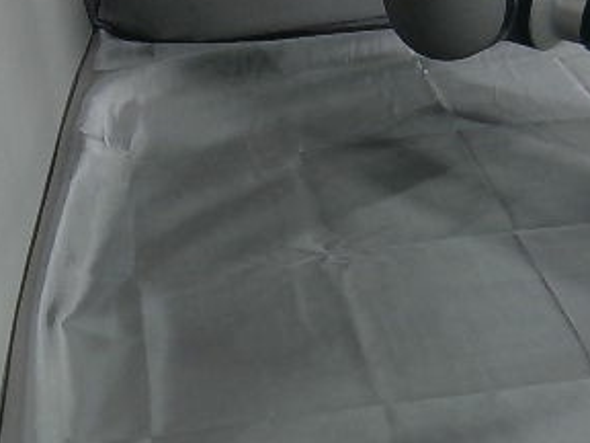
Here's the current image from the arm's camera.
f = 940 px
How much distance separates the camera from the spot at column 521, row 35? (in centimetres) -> 100.2 centimeters
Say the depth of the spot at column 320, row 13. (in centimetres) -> 136.2 centimeters
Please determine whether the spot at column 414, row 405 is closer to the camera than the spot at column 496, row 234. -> yes
